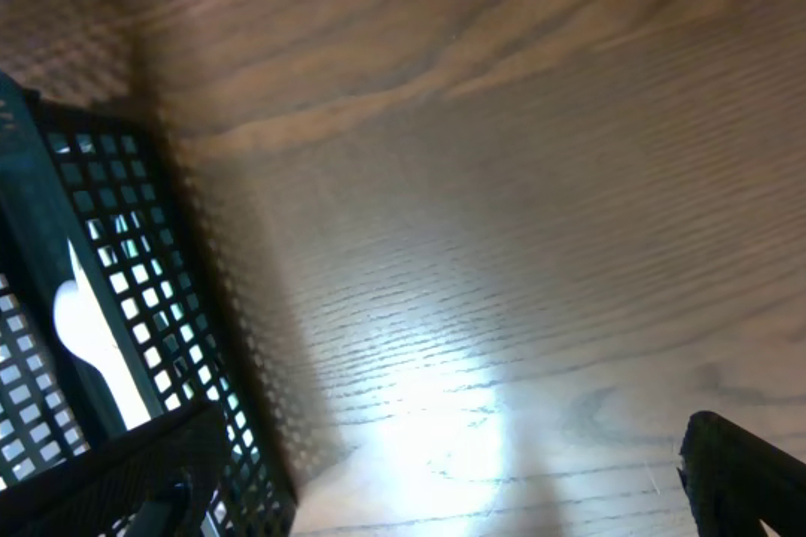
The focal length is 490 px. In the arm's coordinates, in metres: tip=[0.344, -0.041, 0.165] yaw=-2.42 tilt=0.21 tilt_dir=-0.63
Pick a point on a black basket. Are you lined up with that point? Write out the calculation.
Black basket: pixel (75, 184)
Where the gripper would land: (467, 258)
Error right in the picture: about -0.158 m
Error up in the picture: about 0.043 m
Picture right, in the arm's axes = (cos(yaw), sin(yaw)) = (cos(-2.42), sin(-2.42)) = (-0.751, -0.661)
Picture up, in the arm's axes = (-sin(yaw), cos(yaw)) = (0.661, -0.751)
Move = error right * picture right + error up * picture up = -0.158 * (-0.751, -0.661) + 0.043 * (0.661, -0.751) = (0.147, 0.072) m
New position = tip + move = (0.344, -0.041) + (0.147, 0.072) = (0.491, 0.031) m
Distance to move = sqrt(0.147^2 + 0.072^2) = 0.164 m
Lined up (within 0.02 m)? 0.164 >= 0.02, so no
